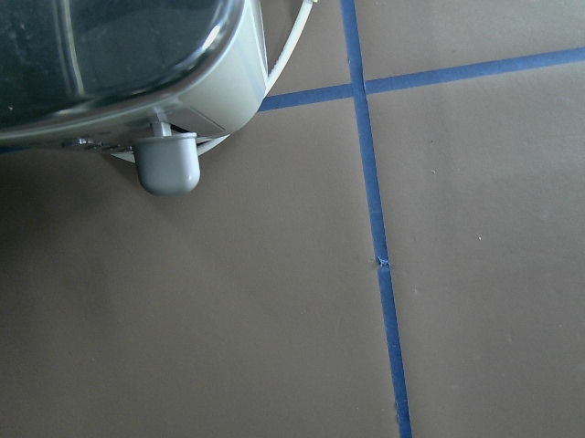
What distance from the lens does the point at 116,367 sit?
34.1 centimetres

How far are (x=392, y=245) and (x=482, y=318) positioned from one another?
9.4cm

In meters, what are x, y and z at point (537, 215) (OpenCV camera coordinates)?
(0.190, -0.004, 0.330)

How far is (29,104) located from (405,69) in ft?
0.846

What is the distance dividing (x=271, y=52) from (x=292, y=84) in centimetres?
2.7

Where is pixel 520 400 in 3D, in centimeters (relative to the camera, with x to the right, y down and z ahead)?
(18.6, 14.7, 34.7)

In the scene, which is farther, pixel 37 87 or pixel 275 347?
pixel 275 347

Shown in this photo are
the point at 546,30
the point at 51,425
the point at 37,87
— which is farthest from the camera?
the point at 51,425

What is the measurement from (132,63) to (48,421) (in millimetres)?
332

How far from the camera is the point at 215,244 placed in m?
0.331

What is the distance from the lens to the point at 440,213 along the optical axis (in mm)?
329

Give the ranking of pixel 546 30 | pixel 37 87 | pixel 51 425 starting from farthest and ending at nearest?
1. pixel 51 425
2. pixel 546 30
3. pixel 37 87

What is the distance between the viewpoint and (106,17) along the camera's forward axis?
0.442 feet

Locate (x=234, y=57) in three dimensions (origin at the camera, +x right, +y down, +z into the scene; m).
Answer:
(-0.023, -0.064, 0.165)

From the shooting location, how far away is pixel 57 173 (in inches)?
12.73

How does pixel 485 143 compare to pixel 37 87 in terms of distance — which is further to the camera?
pixel 485 143

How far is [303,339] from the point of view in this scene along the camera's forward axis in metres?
0.340

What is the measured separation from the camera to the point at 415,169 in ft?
1.068

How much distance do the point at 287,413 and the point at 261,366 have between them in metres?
0.045

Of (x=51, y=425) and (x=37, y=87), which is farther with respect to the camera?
(x=51, y=425)

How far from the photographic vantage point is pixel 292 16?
0.311m

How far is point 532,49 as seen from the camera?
0.317 m

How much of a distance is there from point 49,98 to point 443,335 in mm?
313
